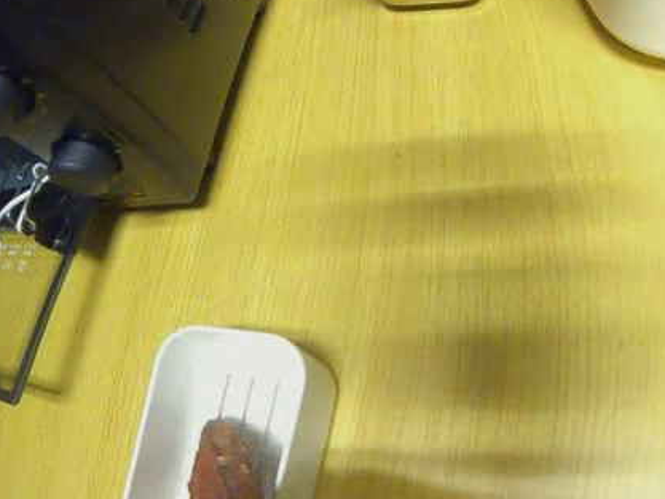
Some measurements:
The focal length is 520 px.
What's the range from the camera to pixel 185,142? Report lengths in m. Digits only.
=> 0.264
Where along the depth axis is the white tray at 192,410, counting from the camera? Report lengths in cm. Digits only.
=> 21.8
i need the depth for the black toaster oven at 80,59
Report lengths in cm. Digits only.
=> 19.1
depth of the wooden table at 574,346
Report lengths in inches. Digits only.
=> 7.8
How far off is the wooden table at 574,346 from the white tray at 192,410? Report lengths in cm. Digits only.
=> 17.0
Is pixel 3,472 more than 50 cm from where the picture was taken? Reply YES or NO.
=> NO.
